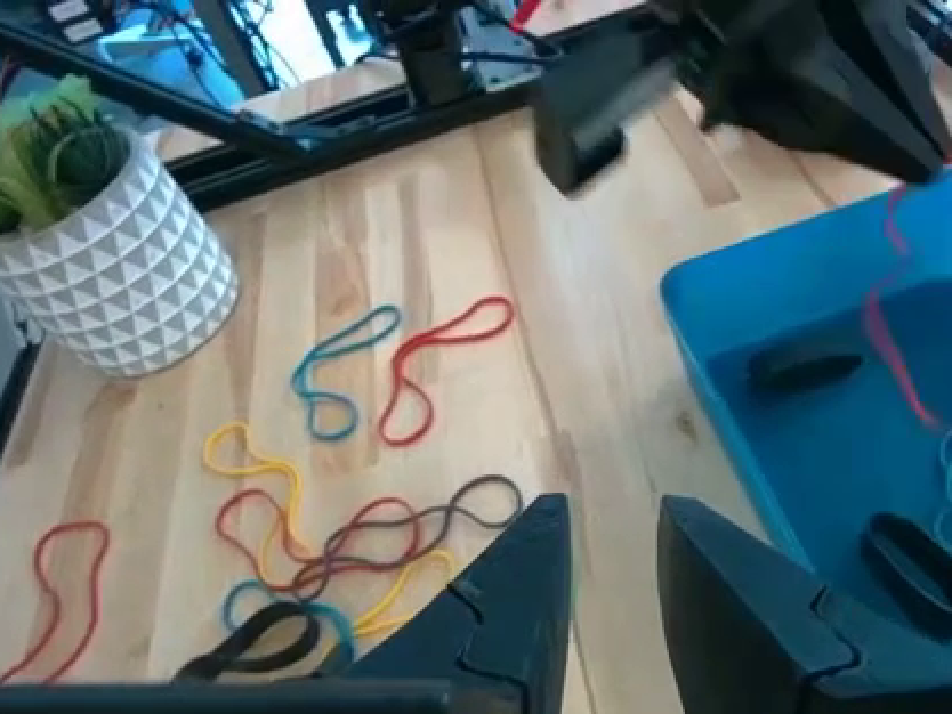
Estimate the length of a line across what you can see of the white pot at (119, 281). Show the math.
Actual span ≈ 12.5 cm
Opposite edges: (36, 324), (192, 208)
Apparent span = sqrt((192 - 36)^2 + (324 - 208)^2) = 194 px
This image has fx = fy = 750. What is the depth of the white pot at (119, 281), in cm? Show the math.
Depth = focal length * actual span / apparent span = 750 * 12.5 / 194 = 48.3 cm
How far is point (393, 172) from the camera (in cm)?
62.3
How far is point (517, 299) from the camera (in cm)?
49.1
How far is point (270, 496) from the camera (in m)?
0.435
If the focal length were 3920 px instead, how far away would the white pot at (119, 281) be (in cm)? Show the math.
Depth = focal length * actual span / apparent span = 3920 * 12.5 / 194 = 252.6 cm
